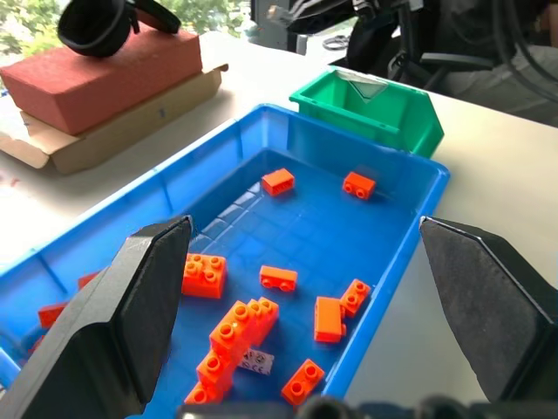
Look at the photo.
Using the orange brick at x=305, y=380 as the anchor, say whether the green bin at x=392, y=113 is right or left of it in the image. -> right
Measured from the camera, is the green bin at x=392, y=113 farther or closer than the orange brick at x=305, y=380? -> farther
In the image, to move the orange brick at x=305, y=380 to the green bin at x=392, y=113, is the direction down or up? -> up
